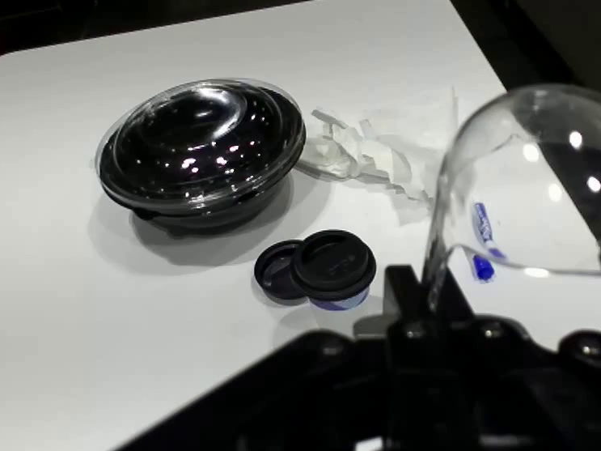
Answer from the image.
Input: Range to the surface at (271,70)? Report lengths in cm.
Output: 98.3cm.
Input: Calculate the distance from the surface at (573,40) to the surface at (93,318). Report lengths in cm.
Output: 168.3cm.
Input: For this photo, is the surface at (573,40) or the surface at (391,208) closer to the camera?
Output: The surface at (391,208).
